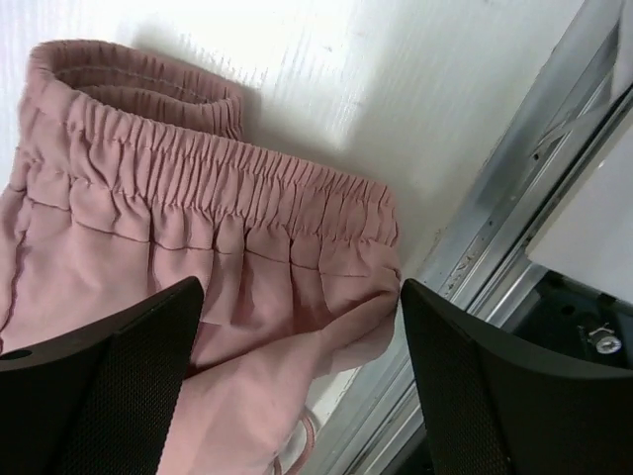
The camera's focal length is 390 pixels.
Of point column 339, row 395 and point column 615, row 182, the one nearer the lens is point column 615, row 182.
The waistband at column 227, row 178 has a depth from the camera of 0.148 m.
The estimated distance from point column 348, row 299 to point column 326, row 317 is 0.013 m.
Comparing how far point column 326, row 317 and point column 50, row 59 are from the camera, the nearer is point column 50, row 59.
Point column 50, row 59 lies at a distance from the waistband at column 227, row 178 of about 0.070 m.
The direct distance between point column 353, row 167 and point column 527, row 168 works out to 0.079 m.
The photo places point column 527, row 168 at a depth of 0.174 m.
The z-distance from the camera to point column 353, row 167 is 0.176 m.
